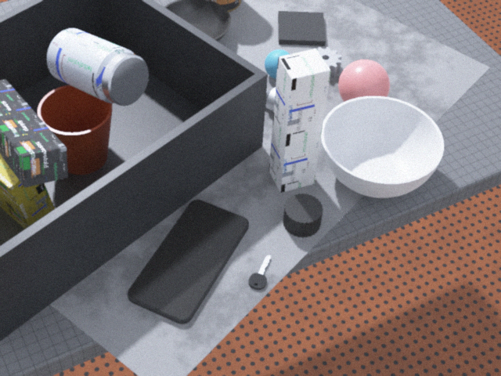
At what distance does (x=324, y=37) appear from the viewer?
1199 millimetres

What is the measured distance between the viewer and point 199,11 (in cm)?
121.7

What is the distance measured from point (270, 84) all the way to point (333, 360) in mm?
795

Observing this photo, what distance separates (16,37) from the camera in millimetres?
1051

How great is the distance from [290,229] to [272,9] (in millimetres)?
422

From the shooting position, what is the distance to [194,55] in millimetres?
1042

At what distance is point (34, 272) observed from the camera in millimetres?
843

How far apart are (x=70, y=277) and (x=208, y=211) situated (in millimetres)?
179

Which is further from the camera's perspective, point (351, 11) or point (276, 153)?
point (351, 11)

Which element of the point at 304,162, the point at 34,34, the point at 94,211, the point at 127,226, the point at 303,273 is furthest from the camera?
the point at 303,273

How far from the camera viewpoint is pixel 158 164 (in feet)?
2.97

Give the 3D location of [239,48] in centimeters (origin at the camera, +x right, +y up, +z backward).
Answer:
(-1.5, 19.8, -119.1)

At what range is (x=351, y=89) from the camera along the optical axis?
1073mm

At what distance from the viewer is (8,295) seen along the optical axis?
2.728 feet

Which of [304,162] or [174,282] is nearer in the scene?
[174,282]

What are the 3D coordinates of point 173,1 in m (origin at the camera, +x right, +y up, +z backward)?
(-0.115, 0.279, -1.257)

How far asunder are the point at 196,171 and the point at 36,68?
0.953 ft
